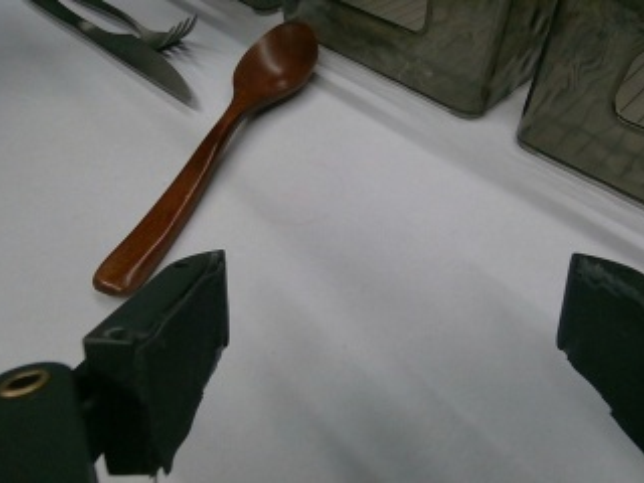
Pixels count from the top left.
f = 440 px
Query: Give the depth of point x=159, y=385 relative to the camera.
Result: 6.5 cm
Query: How far off is point x=45, y=353 from whoever took this picture?
Result: 14.5 cm
Query: In terms of distance from the camera, does point x=27, y=329 exceed point x=363, y=51?
Result: No
Query: Looking at this photo, what's the depth of point x=602, y=222?
Result: 16.1 cm
Query: How far is point x=45, y=353 from point x=159, y=385?
Result: 10.4 cm
